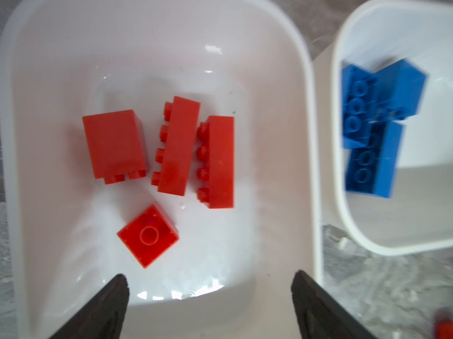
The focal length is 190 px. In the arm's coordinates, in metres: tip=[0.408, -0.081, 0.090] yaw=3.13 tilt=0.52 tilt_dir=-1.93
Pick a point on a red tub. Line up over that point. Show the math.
Red tub: pixel (308, 147)
Where the gripper would land: (191, 239)
Gap right in the picture ≈ 0.064 m
Gap up in the picture ≈ 0.067 m
Picture right, in the arm's axes = (cos(yaw), sin(yaw)) = (cos(3.13), sin(3.13)) = (-1.000, 0.012)
Picture up, in the arm's axes = (-sin(yaw), cos(yaw)) = (-0.012, -1.000)
Move = gap right * picture right + gap up * picture up = 0.064 * (-1.000, 0.012) + 0.067 * (-0.012, -1.000) = (-0.065, -0.066) m
Target = tip + move = (0.408, -0.081) + (-0.065, -0.066) = (0.343, -0.147) m
Distance to move = sqrt((-0.065)^2 + (-0.066)^2) = 0.093 m
Lined up to begin with (within 0.02 m)? 0.093 >= 0.02, so no
